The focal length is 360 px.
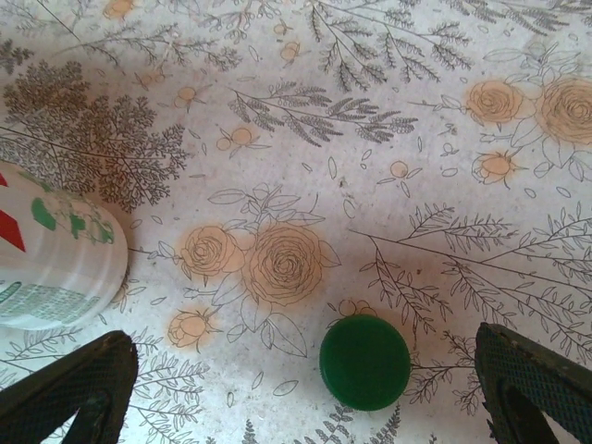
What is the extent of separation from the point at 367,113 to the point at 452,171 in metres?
0.056

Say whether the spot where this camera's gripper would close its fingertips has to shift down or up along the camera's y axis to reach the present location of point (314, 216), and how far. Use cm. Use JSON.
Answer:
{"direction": "up", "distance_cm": 3.6}

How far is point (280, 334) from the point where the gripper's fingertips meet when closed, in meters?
0.079

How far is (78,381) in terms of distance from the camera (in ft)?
0.238

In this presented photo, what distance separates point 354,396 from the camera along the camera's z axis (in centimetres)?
14.9

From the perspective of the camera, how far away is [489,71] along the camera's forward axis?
19.8cm

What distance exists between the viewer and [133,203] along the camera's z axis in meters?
0.200

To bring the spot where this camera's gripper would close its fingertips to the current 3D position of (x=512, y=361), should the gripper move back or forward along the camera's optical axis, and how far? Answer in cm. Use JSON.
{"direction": "back", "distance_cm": 1.7}

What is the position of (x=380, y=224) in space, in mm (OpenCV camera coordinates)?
(42, -1, 181)

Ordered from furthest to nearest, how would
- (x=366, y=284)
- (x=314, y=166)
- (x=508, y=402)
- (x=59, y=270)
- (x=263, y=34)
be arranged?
(x=263, y=34)
(x=314, y=166)
(x=366, y=284)
(x=59, y=270)
(x=508, y=402)

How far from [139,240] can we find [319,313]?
10.4 cm

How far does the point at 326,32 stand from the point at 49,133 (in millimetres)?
181

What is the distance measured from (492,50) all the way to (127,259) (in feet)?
0.758

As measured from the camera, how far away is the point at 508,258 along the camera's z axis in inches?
6.68

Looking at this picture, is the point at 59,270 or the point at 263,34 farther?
the point at 263,34

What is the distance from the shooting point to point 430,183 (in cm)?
18.4

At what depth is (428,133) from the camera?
0.630 feet

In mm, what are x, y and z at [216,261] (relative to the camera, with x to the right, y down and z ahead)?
(-41, 18, 185)

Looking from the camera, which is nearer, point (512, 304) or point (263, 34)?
point (512, 304)

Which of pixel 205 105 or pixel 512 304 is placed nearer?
pixel 512 304

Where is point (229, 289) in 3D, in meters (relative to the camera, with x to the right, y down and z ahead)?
(-0.034, 0.032, 0.180)

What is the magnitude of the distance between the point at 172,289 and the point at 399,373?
0.377ft

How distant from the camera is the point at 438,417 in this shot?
0.154 m

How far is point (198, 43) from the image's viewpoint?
227mm

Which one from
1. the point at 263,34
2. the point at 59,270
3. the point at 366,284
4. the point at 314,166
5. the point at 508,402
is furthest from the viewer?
the point at 263,34

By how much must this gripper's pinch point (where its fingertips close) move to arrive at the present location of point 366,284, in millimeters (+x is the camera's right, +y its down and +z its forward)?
(31, -4, 78)

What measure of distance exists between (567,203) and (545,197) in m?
0.010
